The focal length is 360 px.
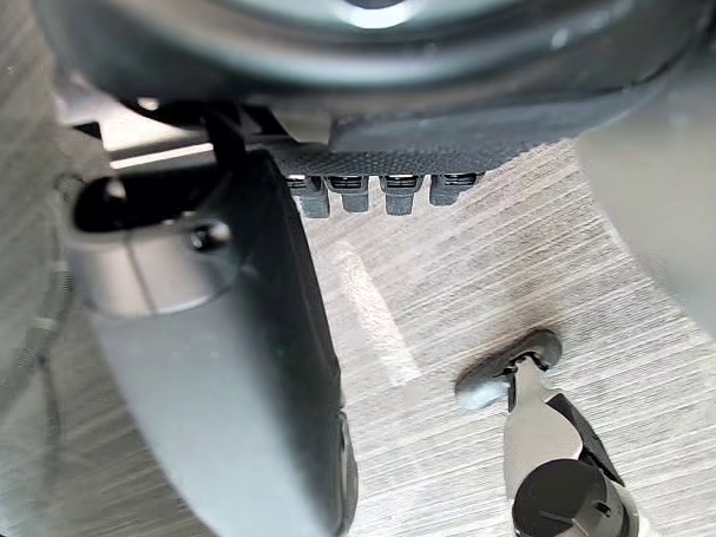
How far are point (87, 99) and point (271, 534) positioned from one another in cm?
8.0

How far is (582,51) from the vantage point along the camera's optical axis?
5.1 centimetres

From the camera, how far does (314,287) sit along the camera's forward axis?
76mm

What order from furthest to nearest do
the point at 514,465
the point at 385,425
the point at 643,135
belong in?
1. the point at 385,425
2. the point at 514,465
3. the point at 643,135

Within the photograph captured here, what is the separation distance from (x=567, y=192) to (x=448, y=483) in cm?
60.6

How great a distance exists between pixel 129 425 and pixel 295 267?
3.661 ft

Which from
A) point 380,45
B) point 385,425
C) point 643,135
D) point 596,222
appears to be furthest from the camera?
point 385,425

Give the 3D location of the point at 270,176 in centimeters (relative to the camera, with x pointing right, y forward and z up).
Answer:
(-1.6, 6.6, 1.7)

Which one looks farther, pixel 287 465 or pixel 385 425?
pixel 385 425

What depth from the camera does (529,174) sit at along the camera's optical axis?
1.923ft

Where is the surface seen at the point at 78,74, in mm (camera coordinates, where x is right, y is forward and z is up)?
(-38, 50, 26)

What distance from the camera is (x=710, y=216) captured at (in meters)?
0.121

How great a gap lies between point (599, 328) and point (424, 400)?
1.128ft

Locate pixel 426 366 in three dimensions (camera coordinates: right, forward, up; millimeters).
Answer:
(135, 693, -193)

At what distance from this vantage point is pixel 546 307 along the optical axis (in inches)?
24.09

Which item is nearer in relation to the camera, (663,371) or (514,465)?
(514,465)

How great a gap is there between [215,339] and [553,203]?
2.110 feet

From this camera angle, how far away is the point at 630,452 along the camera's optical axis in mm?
613

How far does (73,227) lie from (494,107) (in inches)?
2.47

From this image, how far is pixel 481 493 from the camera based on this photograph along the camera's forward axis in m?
0.704

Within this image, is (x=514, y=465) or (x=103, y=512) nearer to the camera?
(x=514, y=465)

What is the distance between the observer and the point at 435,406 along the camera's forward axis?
701 mm

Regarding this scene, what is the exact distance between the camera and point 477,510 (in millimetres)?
713
